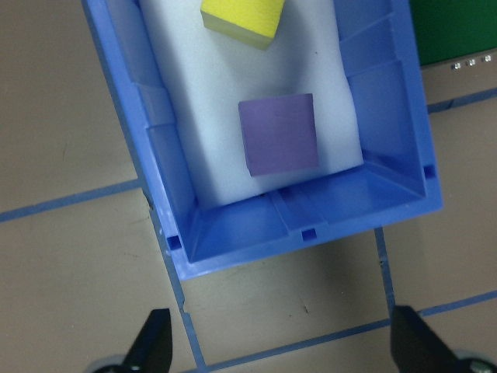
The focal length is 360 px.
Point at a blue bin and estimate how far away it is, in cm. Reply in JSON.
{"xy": [396, 186], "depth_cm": 29.5}
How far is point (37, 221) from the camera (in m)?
0.39
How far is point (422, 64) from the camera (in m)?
0.31
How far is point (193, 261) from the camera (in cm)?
25.8
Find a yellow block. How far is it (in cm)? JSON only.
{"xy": [251, 21], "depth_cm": 27.1}
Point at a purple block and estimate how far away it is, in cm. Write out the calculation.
Pixel: (278, 130)
Edge pixels: (275, 97), (285, 171)
Size in pixels = √((285 − 275)² + (171 − 97)²) = 75 px
Real size ≈ 5.9 cm
Depth = focal length × real size ÷ size in pixels = 360 × 5.9 ÷ 75 = 28.3 cm
